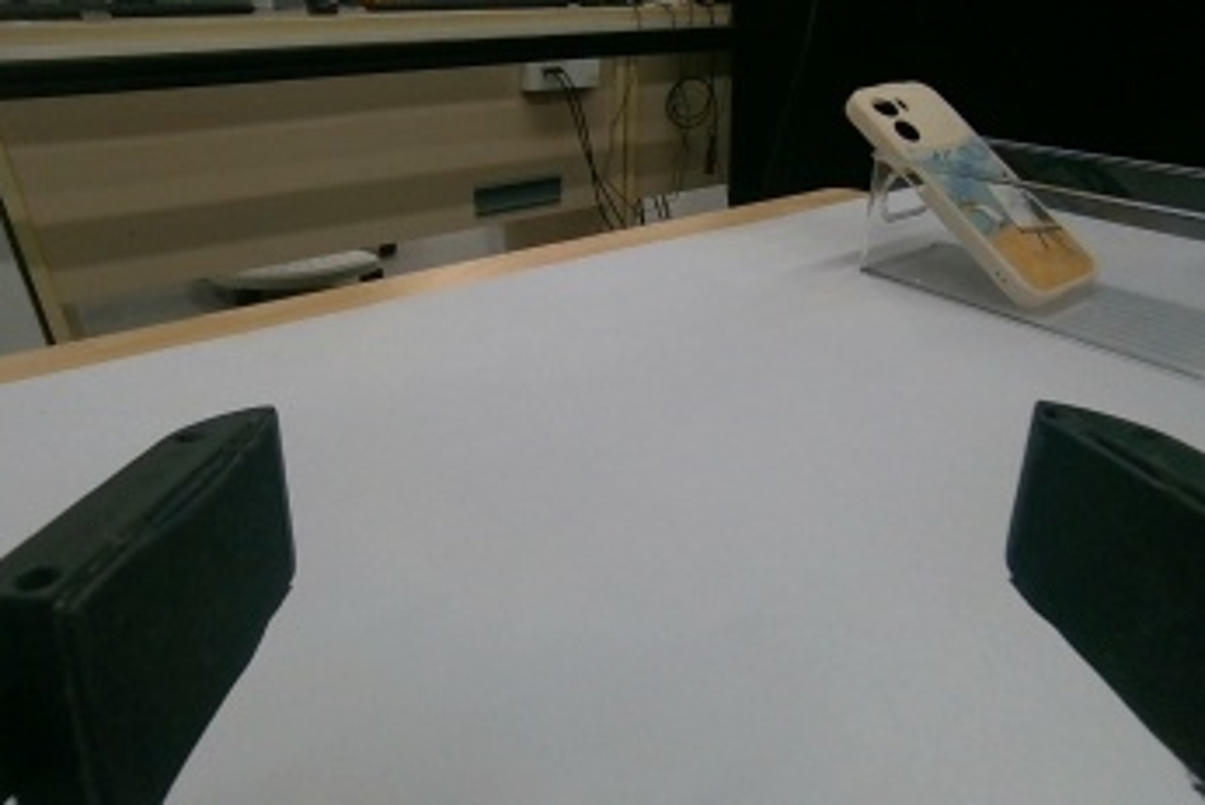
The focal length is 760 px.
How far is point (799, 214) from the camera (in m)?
0.60
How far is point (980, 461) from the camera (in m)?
0.29
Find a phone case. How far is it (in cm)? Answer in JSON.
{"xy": [1032, 256], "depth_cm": 41.7}
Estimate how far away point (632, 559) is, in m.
0.24
